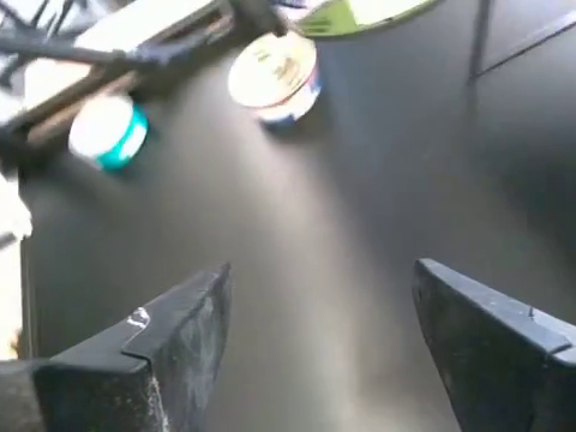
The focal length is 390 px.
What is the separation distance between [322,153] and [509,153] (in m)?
0.165

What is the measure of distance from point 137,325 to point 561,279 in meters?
0.309

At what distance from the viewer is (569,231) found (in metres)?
0.288

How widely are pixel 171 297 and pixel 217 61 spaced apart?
0.453 meters

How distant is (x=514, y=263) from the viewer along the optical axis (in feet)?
0.959

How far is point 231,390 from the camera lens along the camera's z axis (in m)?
0.327

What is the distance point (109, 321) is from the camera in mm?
391

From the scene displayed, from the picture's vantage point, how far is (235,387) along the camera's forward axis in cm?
32.6

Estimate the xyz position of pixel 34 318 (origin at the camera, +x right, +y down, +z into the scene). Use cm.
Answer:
(-27.3, 11.1, 42.3)

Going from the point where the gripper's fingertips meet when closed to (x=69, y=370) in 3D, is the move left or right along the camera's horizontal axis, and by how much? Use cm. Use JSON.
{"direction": "left", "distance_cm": 3.6}

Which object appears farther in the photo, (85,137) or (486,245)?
(85,137)

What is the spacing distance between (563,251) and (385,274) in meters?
0.131

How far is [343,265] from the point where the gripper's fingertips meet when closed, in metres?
0.229

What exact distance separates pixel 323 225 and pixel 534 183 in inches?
6.95

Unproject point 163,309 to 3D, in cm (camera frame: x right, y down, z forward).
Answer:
(-2.4, 1.8, 7.6)

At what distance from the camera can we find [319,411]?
0.980 feet

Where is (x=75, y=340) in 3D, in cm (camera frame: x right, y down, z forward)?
(-21.5, 12.5, 39.6)

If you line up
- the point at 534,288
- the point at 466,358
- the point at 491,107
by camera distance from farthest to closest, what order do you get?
the point at 491,107
the point at 534,288
the point at 466,358

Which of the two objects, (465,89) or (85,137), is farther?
(85,137)

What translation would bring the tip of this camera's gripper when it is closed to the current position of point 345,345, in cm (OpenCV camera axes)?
(3.3, 8.5, 20.1)

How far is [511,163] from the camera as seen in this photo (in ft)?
1.050

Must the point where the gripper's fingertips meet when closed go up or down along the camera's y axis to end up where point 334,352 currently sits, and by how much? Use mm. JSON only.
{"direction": "down", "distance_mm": 90}

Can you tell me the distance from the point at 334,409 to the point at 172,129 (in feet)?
1.136

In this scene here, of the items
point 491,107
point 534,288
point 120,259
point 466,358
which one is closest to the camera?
point 466,358

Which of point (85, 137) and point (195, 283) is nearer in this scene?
point (195, 283)

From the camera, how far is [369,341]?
0.306m

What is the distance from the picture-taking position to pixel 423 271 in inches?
3.95
